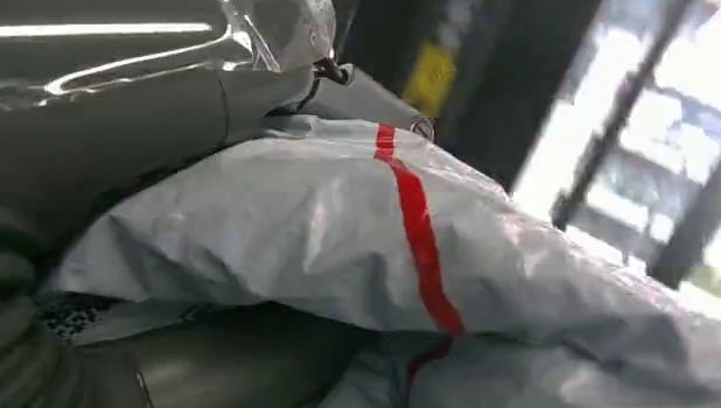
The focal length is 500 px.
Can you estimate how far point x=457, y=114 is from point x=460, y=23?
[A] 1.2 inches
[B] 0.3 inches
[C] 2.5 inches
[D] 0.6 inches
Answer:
[C] 2.5 inches
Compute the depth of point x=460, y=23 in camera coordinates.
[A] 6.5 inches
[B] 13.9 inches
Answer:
[B] 13.9 inches
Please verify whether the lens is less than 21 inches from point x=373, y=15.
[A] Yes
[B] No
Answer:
[A] Yes
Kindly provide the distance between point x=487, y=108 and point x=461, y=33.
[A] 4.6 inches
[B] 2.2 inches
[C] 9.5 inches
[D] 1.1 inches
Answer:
[B] 2.2 inches
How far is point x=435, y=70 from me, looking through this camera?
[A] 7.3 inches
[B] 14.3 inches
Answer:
[B] 14.3 inches
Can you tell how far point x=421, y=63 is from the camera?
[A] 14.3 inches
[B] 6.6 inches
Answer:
[A] 14.3 inches
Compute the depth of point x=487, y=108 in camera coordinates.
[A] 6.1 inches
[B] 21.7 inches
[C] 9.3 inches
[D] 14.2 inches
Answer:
[D] 14.2 inches
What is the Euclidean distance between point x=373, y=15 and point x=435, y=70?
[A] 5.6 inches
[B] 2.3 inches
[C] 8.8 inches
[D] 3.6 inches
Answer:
[B] 2.3 inches
